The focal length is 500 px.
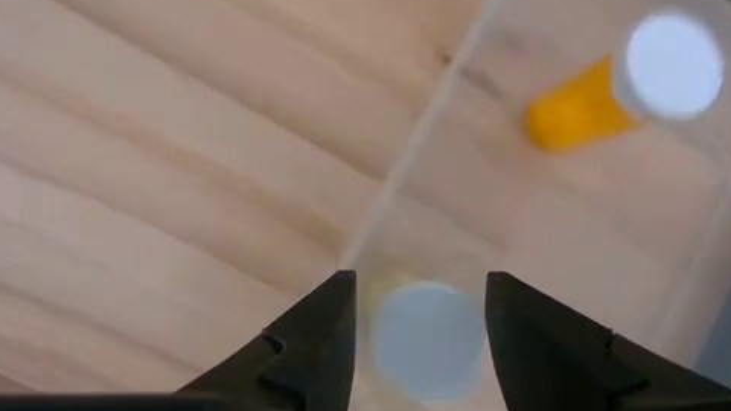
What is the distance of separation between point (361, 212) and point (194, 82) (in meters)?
0.074

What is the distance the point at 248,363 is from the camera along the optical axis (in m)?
0.065

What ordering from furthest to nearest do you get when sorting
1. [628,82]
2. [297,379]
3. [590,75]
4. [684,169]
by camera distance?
1. [684,169]
2. [590,75]
3. [628,82]
4. [297,379]

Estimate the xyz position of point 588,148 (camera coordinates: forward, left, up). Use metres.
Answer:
(0.187, -0.086, 0.022)

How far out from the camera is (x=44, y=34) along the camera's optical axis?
0.169m

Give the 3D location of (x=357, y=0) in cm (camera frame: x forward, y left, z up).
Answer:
(18.0, 0.3, 7.5)

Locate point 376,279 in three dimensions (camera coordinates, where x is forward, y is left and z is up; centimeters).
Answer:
(17.8, -0.4, -2.7)

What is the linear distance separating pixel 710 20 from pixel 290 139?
0.577 ft

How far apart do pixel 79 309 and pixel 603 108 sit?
0.179m

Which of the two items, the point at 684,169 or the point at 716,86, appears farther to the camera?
the point at 684,169

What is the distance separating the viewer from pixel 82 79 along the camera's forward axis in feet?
0.558

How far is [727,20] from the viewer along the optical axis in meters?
0.195

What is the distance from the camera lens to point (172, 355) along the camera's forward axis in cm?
17.1

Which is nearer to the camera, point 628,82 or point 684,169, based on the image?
point 628,82

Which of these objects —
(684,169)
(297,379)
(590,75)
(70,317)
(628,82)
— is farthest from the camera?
(684,169)

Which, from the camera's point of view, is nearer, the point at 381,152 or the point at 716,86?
the point at 716,86

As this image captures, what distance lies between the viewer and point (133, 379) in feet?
0.555

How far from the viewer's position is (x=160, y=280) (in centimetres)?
17.1

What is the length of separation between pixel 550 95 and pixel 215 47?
0.394ft

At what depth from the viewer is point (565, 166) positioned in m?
0.186

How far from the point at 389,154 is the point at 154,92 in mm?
84

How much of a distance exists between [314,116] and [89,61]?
78 millimetres

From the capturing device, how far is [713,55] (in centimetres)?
12.7
